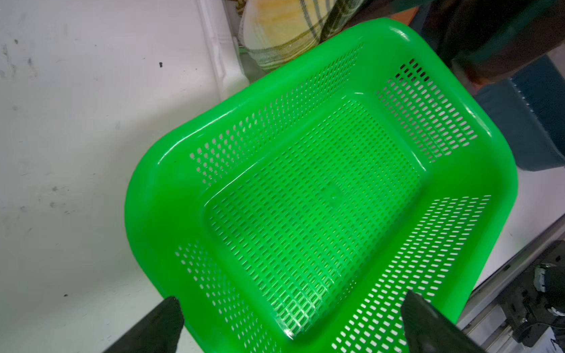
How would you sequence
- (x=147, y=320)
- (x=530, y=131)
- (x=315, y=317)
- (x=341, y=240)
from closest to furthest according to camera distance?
(x=147, y=320) → (x=315, y=317) → (x=341, y=240) → (x=530, y=131)

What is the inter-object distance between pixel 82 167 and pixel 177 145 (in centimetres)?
13.9

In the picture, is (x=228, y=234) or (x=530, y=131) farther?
(x=530, y=131)

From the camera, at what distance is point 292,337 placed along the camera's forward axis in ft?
0.79

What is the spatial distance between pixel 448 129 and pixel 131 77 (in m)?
0.41

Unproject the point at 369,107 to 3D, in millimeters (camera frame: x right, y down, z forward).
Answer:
(138, -102, 352)

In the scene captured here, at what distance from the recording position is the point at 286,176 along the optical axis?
0.954ft

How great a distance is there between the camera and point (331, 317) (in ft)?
0.83

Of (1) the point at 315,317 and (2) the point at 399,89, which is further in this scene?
(2) the point at 399,89

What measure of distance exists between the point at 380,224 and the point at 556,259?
1.128 ft

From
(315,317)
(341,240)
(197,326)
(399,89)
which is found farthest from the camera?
(399,89)

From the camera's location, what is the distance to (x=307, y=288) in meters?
0.26

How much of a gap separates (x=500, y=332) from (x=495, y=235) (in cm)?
18.6

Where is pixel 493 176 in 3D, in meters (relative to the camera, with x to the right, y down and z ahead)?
(0.274, 0.000, 0.278)

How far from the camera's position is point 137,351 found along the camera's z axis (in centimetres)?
7.1

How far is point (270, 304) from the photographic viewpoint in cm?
24.4

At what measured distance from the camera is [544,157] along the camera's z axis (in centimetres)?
36.3

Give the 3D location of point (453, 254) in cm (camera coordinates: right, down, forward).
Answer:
(18.4, 7.8, 23.3)

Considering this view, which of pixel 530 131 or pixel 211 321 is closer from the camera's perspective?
pixel 211 321

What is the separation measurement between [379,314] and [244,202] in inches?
7.19

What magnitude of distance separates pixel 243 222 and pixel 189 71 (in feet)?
0.65

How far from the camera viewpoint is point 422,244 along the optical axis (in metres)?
0.27

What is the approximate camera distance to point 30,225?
22.3cm
